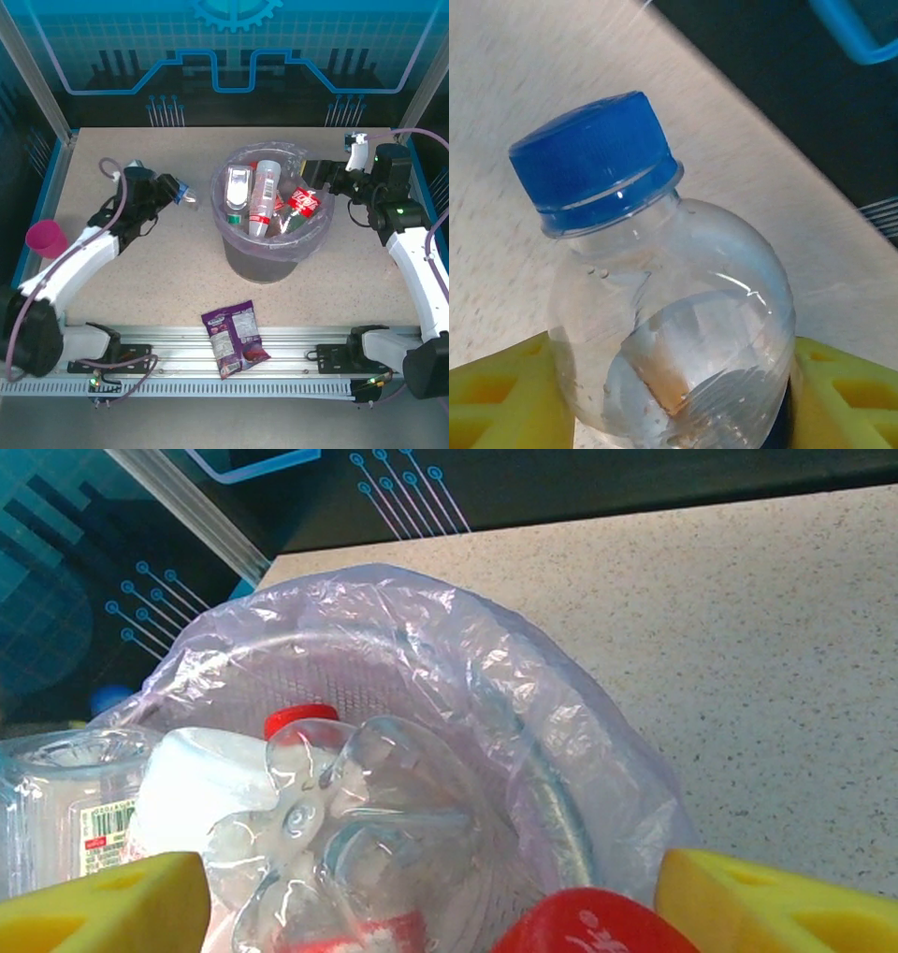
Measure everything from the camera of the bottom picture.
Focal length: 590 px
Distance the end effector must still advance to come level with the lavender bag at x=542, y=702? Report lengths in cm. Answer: Still 4.3cm.
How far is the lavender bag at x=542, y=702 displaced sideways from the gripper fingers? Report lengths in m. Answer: Estimate: 0.025m right.
